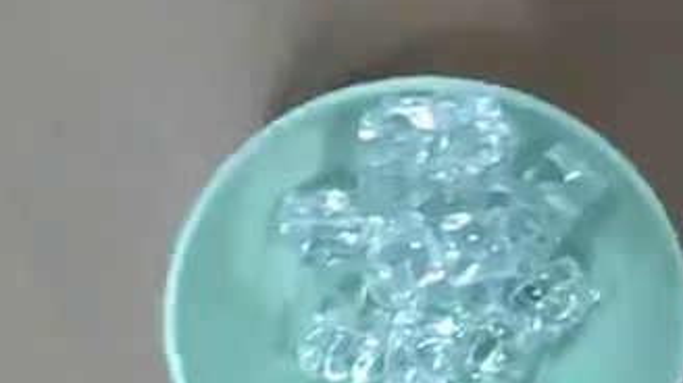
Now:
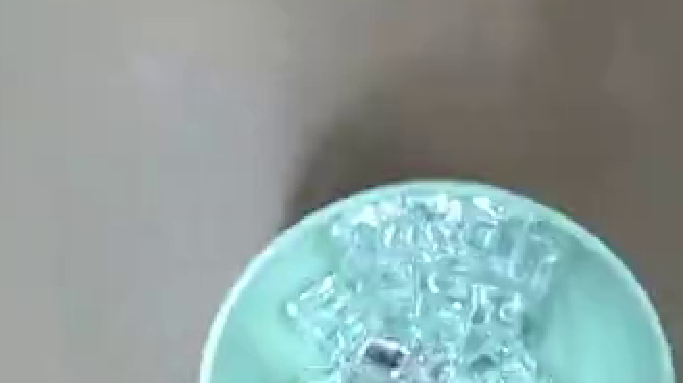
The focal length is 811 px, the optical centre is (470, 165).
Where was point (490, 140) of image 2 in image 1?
[490, 50]
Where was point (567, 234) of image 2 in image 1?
[576, 141]
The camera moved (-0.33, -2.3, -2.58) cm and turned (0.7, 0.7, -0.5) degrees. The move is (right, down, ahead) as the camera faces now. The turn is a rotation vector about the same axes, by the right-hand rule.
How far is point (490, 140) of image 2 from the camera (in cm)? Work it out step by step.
Match in image 1: (490, 50)
Lens distortion: small
Without the rotation = (490, 50) rotated by (-0.7, -0.7, 0.5) degrees = (481, 60)
Parallax in y = 60 - 140 = -80 px
Pixels from centre = 60 - 165 = -105 px
Depth = (focal length * move down - pixels from centre * move ahead) / parallax = (811 * (-2.3) - (-105) * (-2.58)) / (-80) = (-1865.3 - 270.9) / (-80) = -2136.2 / (-80) = 26.7 cm
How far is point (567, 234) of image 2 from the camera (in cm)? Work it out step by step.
Match in image 1: (576, 141)
Lens distortion: small
Without the rotation = (576, 141) rotated by (-0.7, -0.7, 0.5) degrees = (566, 152)
Parallax in y = 152 - 234 = -82 px
Pixels from centre = 152 - 165 = -13 px
Depth = (focal length * move down - pixels from centre * move ahead) / parallax = (811 * (-2.3) - (-13) * (-2.58)) / (-82) = (-1865.3 - 33.54) / (-82) = -1898.84 / (-82) = 23.2 cm
